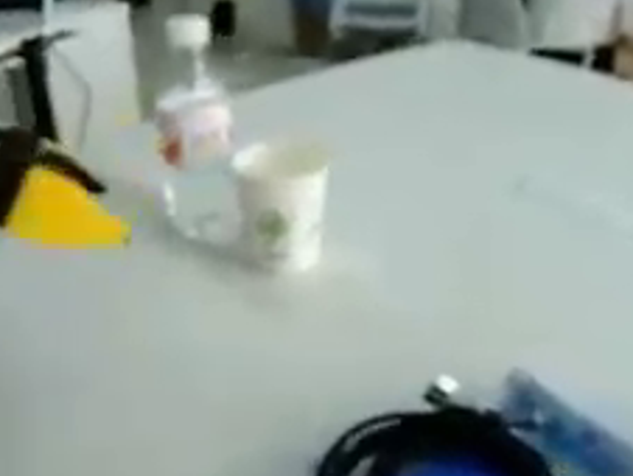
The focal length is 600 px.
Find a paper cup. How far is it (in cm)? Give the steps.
Position in the image: (281, 175)
Edge pixels: (281, 141), (281, 270)
Size in the image = 270 - 141 = 129 px
Physical size ≈ 9.9 cm
Distance = focal length · physical size / size in the image = 600 · 9.9 / 129 = 46.0 cm
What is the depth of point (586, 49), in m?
2.101
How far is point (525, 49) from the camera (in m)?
2.240
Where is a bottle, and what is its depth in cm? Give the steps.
Position in the image: (194, 113)
Edge pixels: (158, 129), (231, 125)
Size in the image = √((231 - 158)² + (129 - 125)²) = 73 px
Physical size ≈ 5.7 cm
Distance = focal length · physical size / size in the image = 600 · 5.7 / 73 = 46.8 cm
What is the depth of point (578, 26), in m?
2.065
